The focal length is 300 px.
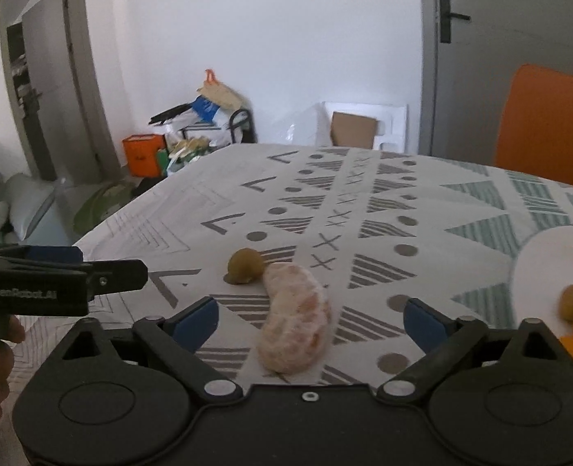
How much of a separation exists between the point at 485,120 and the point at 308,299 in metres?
1.520

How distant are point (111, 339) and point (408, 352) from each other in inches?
6.14

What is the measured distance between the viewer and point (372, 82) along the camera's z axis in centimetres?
138.8

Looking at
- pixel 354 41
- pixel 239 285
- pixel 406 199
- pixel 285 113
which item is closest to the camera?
pixel 239 285

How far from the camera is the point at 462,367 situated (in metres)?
0.062

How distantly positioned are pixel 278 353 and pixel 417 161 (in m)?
0.311

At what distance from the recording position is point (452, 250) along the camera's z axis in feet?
0.728

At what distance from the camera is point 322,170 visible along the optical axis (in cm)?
37.2

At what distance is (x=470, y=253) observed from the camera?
0.215 m

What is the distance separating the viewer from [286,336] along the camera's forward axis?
0.172 meters

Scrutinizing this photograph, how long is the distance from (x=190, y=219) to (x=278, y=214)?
96 mm

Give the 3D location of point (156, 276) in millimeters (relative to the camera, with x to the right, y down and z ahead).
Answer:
(-111, 37, 242)

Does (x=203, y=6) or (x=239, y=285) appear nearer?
(x=239, y=285)

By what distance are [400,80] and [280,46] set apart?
0.686 m

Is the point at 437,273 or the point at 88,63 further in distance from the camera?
the point at 88,63

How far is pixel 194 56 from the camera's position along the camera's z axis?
1.716 meters

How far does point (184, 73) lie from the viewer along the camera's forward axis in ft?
5.961

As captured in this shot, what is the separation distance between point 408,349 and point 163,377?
15.0cm

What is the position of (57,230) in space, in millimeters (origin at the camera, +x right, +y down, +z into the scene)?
(-1284, -5, 1354)

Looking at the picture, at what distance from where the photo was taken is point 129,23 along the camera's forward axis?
5.705 feet

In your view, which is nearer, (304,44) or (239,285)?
(239,285)

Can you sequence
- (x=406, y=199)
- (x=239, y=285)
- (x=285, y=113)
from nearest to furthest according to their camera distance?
(x=239, y=285) < (x=406, y=199) < (x=285, y=113)

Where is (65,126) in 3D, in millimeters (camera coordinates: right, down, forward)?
(-2087, -968, 2173)
